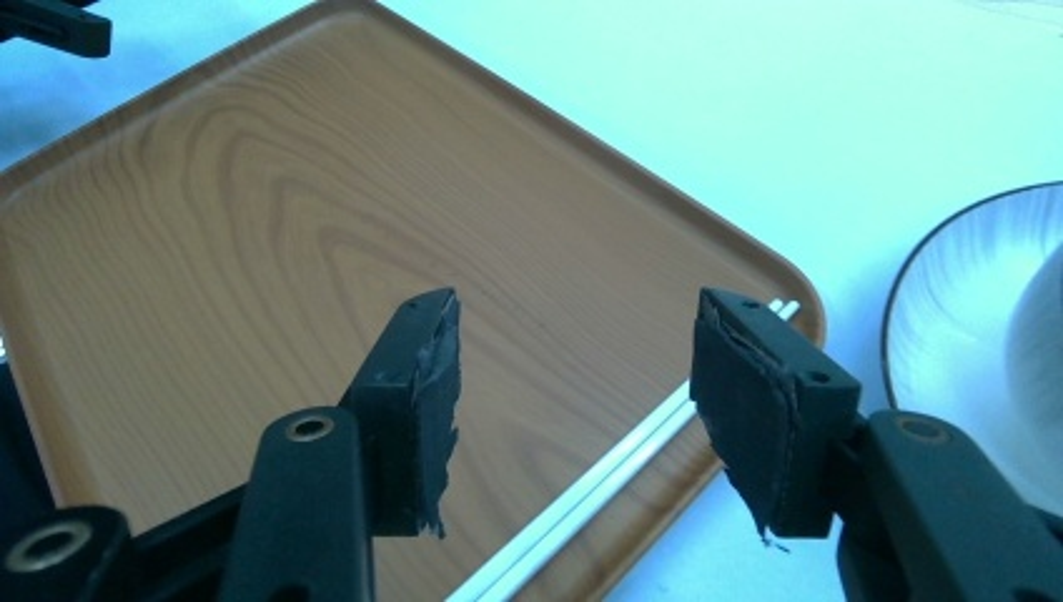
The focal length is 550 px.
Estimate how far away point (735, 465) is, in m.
0.086
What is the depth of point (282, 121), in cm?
31.7
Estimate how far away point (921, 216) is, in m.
0.236
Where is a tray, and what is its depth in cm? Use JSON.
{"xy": [334, 176], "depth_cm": 28.6}
